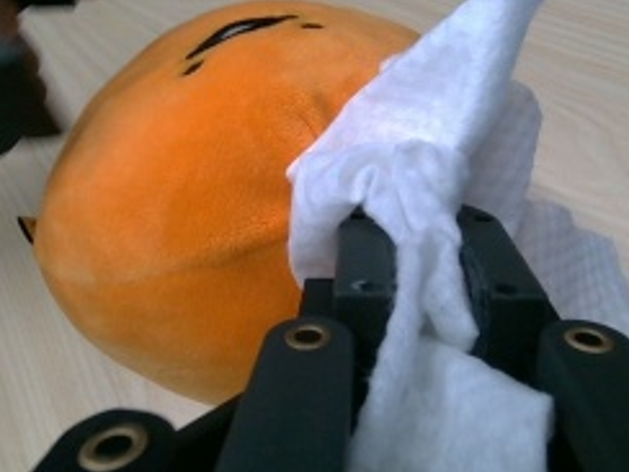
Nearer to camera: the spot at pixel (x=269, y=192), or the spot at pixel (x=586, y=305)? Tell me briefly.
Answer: The spot at pixel (x=269, y=192), I think.
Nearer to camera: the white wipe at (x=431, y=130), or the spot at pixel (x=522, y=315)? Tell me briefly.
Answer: The spot at pixel (x=522, y=315), I think.
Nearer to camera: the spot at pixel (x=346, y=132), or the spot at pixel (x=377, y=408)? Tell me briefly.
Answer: The spot at pixel (x=377, y=408), I think.
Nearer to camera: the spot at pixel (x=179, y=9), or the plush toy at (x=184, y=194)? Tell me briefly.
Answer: The plush toy at (x=184, y=194), I think.
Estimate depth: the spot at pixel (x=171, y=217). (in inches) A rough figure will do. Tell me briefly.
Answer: About 5 in from the camera.
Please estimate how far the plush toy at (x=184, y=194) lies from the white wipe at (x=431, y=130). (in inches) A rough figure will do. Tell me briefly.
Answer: ~2 in
